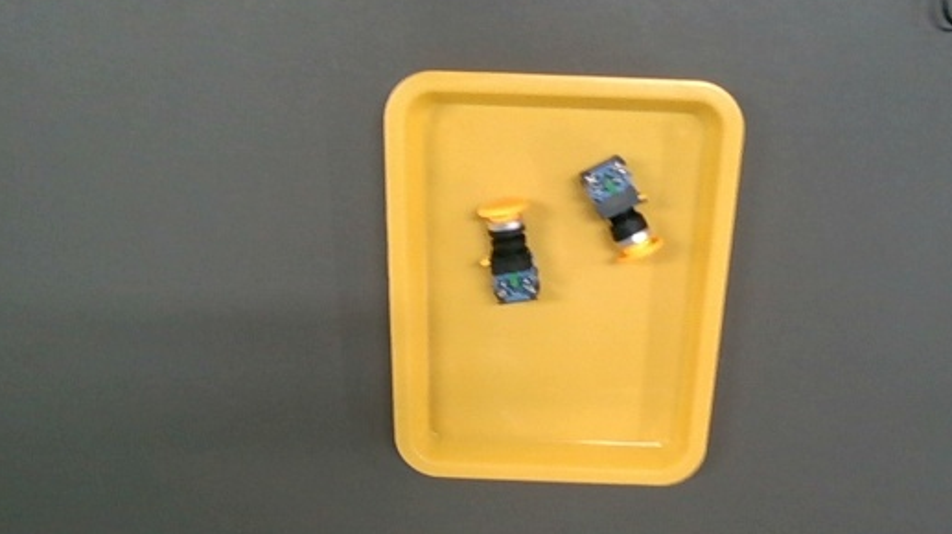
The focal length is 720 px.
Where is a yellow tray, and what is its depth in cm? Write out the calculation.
Pixel: (582, 383)
Edges: (551, 479), (566, 76)
Span in pixels = sqrt((566 - 551)^2 + (479 - 76)^2) = 403 px
True span: about 33.7 cm
Depth = focal length * true span / span in pixels = 720 * 33.7 / 403 = 60.2 cm
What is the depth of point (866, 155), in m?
0.558
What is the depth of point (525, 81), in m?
0.528
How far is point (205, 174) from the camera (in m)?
0.577
